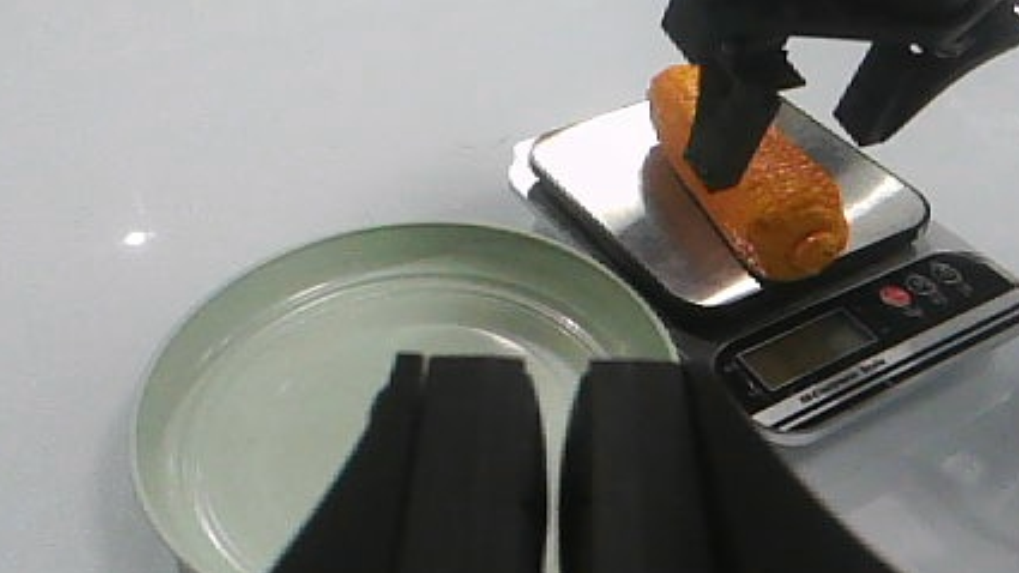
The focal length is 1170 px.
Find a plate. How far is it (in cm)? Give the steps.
Location: (262, 384)
Edges: (135, 469), (636, 297)
Size in pixels = √((636 - 135)² + (469 - 297)²) = 530 px
Actual size ≈ 19.4 cm
Depth = focal length · actual size / size in pixels = 1170 · 19.4 / 530 = 42.8 cm
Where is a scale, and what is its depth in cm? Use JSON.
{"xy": [806, 348], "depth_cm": 45.4}
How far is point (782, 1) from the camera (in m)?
0.38
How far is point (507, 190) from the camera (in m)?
0.58
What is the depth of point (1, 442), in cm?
44.0
